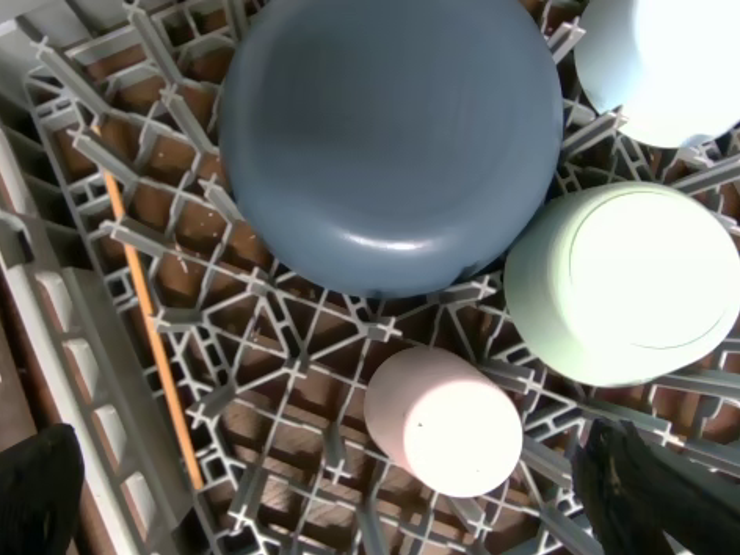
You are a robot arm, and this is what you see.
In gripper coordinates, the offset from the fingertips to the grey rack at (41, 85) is 19.4 centimeters to the left, 4.9 centimeters up and 29.6 centimeters forward.
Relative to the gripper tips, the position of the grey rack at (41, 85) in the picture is higher.
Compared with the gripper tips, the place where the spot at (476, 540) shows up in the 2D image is lower.
